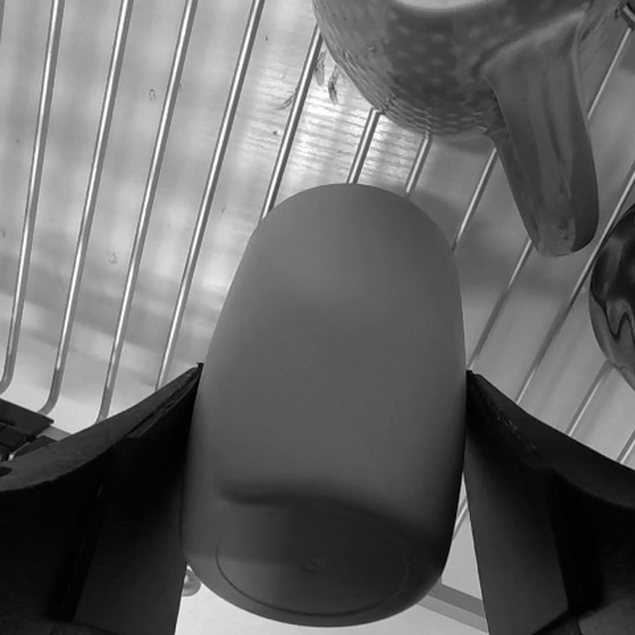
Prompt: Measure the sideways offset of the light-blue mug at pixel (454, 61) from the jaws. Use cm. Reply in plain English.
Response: In the left-right direction, the light-blue mug at pixel (454, 61) is displaced from the claw by 2.3 cm to the right.

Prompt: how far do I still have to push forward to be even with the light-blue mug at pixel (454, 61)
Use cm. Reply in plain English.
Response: Counting only the direction the gripper points, the light-blue mug at pixel (454, 61) is ahead of the jaw tips by 1.3 cm.

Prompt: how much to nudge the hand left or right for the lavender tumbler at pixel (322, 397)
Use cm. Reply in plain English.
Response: Laterally, the lavender tumbler at pixel (322, 397) lies away from the gripper tips by 0.1 cm to the left.

